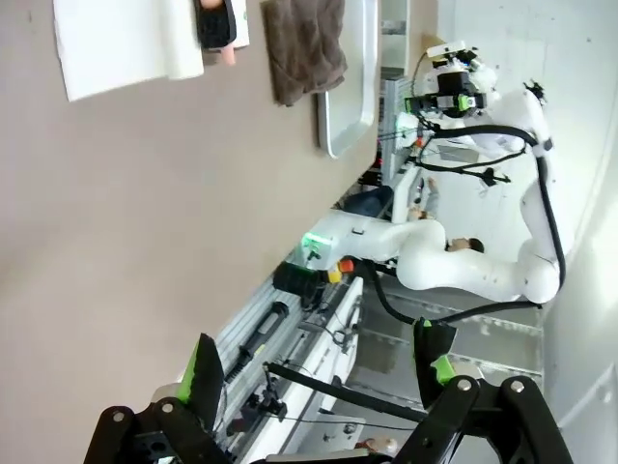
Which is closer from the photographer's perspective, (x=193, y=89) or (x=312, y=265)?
(x=193, y=89)

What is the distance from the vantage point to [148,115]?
28.5cm

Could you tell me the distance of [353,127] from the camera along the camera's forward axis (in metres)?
0.785

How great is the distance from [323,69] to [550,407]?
3.641m

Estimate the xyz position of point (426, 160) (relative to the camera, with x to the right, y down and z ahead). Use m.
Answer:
(0.932, -0.749, 2.770)

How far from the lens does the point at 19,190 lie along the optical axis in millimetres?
187

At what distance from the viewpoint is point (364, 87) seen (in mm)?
799

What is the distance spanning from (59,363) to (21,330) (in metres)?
0.055

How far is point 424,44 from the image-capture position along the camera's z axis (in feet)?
6.682

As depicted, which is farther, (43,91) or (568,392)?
(568,392)

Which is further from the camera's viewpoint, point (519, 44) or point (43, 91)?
point (519, 44)

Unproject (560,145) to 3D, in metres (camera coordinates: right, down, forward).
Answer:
(2.700, -1.152, 3.063)

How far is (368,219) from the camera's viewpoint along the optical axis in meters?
0.985

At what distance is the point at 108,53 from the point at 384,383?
332.8 cm

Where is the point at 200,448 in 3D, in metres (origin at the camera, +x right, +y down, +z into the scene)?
(-0.030, 0.051, 0.077)

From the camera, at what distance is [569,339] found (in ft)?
9.198

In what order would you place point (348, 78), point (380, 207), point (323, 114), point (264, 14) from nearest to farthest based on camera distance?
point (264, 14), point (323, 114), point (348, 78), point (380, 207)

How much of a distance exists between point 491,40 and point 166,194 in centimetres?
397.1

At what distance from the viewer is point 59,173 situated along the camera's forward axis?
0.712 feet

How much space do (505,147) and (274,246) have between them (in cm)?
51.3

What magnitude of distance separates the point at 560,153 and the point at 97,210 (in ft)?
13.772

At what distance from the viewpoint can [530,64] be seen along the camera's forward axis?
2.846 metres

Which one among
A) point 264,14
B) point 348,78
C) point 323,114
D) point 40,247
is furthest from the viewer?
point 348,78
